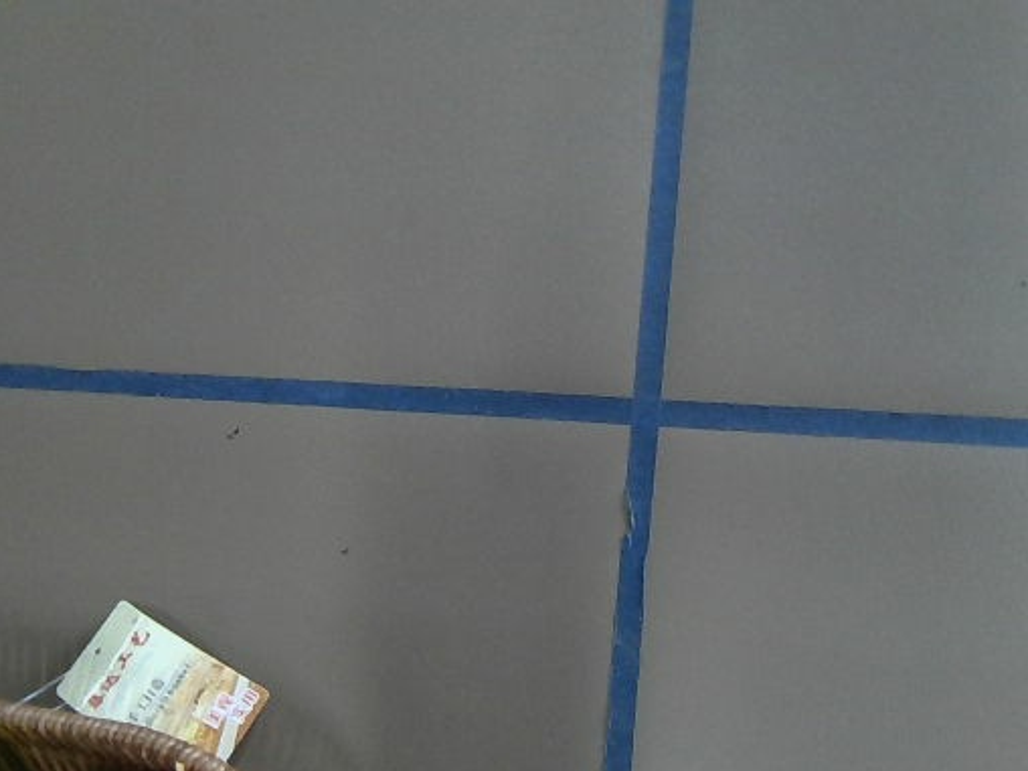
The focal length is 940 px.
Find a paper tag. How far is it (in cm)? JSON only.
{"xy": [140, 676], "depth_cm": 35.3}
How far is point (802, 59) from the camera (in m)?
0.342
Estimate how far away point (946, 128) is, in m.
0.333
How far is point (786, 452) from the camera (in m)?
0.334
